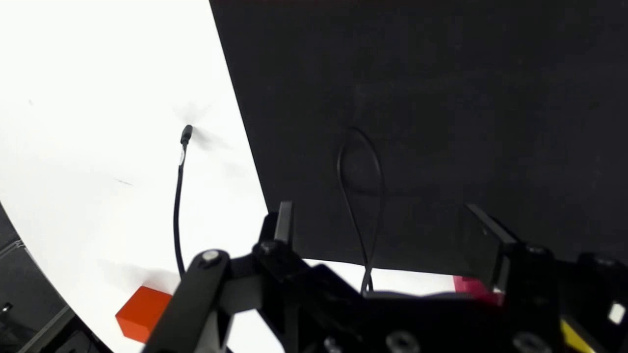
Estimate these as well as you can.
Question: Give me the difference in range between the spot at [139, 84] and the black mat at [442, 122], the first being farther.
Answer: ~6 cm

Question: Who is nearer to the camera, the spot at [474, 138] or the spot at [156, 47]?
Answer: the spot at [474, 138]

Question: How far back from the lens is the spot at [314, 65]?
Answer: ~25 cm

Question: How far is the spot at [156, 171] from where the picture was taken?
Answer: ~36 cm

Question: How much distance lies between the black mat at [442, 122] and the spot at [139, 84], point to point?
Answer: ~25 cm

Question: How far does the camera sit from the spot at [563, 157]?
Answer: ~23 cm

